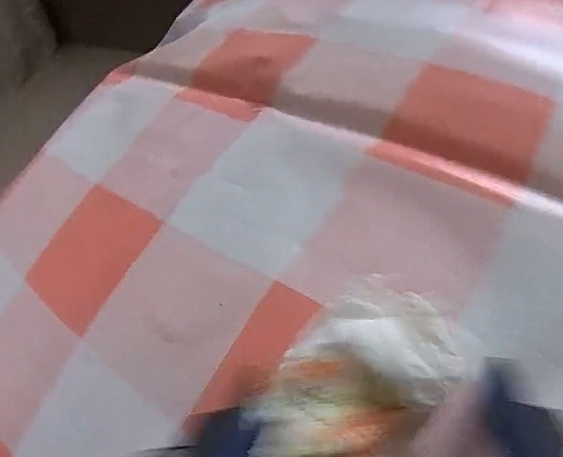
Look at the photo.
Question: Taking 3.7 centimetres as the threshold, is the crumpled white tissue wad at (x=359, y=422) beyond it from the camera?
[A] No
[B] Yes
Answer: B

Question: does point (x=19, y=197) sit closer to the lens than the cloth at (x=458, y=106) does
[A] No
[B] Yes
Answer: A

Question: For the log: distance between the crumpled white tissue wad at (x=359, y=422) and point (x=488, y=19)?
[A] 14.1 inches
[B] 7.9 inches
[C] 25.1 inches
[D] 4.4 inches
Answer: B

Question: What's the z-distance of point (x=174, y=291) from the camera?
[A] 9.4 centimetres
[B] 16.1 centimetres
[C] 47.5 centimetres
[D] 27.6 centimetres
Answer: B

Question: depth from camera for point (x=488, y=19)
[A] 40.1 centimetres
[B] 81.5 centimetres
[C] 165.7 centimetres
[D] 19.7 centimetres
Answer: D

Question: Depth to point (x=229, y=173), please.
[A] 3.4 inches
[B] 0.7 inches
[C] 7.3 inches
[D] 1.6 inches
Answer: C

